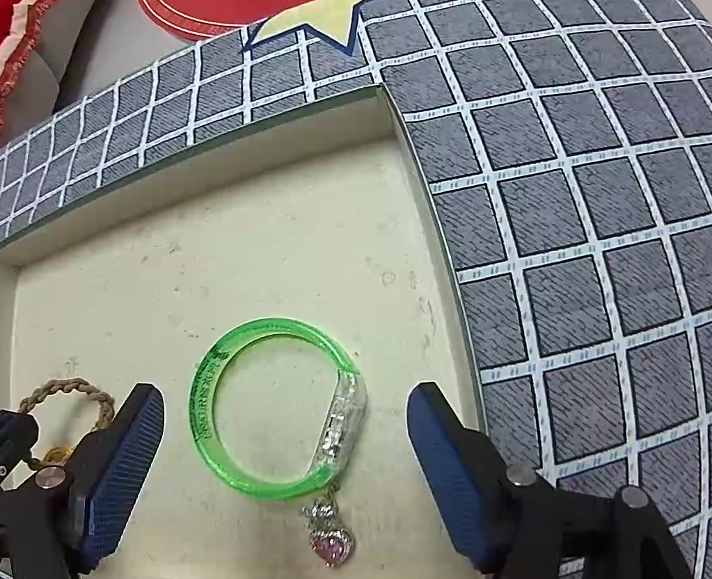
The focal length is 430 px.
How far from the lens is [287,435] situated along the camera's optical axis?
17.1 centimetres

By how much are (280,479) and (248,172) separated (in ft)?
0.49

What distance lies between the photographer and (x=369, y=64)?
220 millimetres

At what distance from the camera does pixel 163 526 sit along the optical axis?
0.552ft

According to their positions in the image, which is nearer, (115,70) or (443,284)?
(443,284)

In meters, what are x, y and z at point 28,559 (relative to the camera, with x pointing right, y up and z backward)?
(-0.051, -0.046, -0.044)

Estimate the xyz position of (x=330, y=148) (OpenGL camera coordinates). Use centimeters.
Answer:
(-1.1, 6.9, -20.2)

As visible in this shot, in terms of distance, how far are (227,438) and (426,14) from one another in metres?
0.26

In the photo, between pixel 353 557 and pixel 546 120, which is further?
pixel 546 120

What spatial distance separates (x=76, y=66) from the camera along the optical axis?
4.261ft

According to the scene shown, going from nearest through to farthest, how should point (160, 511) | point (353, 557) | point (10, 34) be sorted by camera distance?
point (353, 557) < point (160, 511) < point (10, 34)

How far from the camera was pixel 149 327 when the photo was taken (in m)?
0.20

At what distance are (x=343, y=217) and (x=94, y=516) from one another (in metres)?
0.16

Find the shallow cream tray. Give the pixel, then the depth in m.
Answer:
(182, 196), 0.215 m

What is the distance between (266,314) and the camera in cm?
18.8

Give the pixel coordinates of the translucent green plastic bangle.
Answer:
(274, 409)

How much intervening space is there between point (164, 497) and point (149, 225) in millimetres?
148

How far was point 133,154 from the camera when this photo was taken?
24.6 cm

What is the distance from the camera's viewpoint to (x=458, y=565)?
5.60 inches
